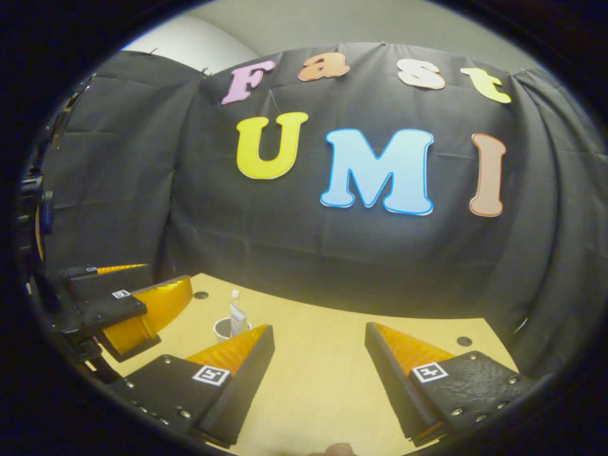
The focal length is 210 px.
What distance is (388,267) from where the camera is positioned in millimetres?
640

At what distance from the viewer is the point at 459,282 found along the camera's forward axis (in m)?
0.550

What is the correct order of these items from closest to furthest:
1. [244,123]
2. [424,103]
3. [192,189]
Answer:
[424,103] → [244,123] → [192,189]

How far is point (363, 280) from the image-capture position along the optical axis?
2.227 ft

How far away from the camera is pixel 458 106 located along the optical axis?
45.0cm

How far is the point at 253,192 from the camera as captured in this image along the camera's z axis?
792 millimetres

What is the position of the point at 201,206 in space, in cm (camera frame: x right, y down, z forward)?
(-50.8, -12.0, 91.3)

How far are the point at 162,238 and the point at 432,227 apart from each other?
1303mm

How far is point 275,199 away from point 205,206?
15.74 inches

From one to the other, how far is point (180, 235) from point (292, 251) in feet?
2.279

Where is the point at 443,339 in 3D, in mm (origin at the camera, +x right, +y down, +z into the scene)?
(432, 403, 436)

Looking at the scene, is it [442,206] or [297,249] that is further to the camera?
[297,249]

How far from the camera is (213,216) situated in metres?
0.890

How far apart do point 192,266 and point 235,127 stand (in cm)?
84.8

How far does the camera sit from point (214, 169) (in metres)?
0.858

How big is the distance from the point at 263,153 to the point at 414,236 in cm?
66.5

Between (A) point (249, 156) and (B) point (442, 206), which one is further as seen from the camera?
(A) point (249, 156)

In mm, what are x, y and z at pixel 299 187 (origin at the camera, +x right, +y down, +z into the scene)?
(-16, -163, 717)

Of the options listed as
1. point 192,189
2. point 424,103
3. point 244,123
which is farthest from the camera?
point 192,189

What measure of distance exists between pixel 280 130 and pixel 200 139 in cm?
49.4

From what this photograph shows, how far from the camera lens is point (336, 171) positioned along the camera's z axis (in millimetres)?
657

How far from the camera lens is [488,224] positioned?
0.486m
